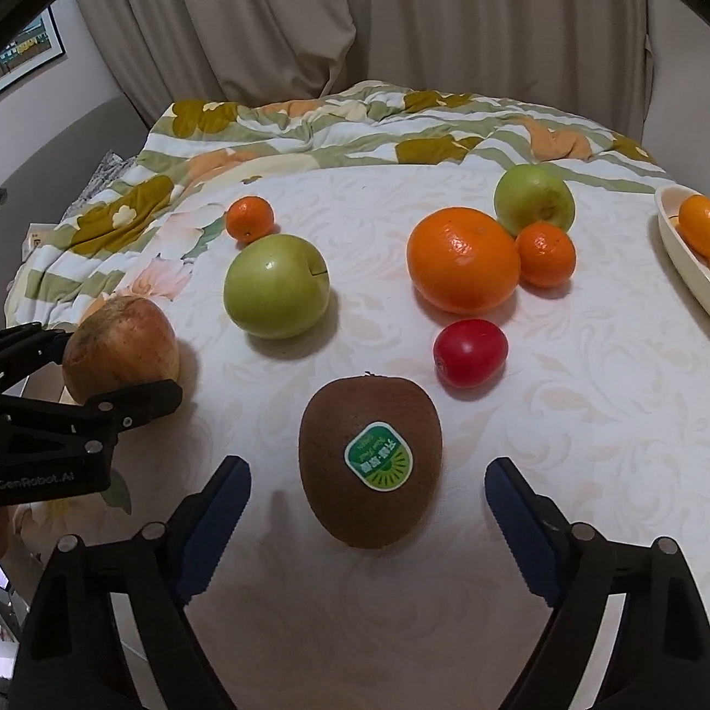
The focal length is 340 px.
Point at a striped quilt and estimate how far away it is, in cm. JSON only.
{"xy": [311, 137], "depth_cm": 69.8}
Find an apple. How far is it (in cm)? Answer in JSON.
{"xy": [119, 344], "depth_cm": 12.4}
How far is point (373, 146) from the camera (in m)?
0.603
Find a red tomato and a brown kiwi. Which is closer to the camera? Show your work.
Red tomato: pixel (469, 353), depth ~ 13.3 cm
Brown kiwi: pixel (332, 437), depth ~ 10.5 cm
Compare the depths: 10.5 < 13.3
Closer: brown kiwi
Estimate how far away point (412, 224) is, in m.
0.210
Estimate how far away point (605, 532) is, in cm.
10.4
